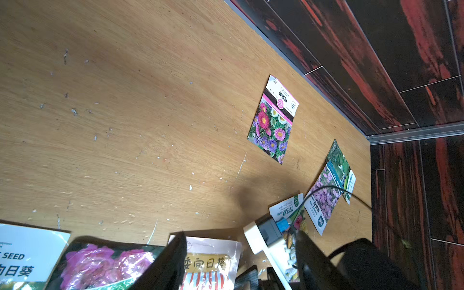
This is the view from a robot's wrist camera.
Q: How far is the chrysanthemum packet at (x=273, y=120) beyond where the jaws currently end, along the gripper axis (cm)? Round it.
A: 31 cm
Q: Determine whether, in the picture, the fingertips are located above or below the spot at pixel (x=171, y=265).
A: above
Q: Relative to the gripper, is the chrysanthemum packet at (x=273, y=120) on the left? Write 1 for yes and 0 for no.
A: 0
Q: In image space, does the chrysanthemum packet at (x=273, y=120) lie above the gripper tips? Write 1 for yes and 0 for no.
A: 1
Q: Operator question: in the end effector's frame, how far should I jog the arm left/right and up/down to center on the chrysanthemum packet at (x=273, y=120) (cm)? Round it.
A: 8 cm to the right, 3 cm down
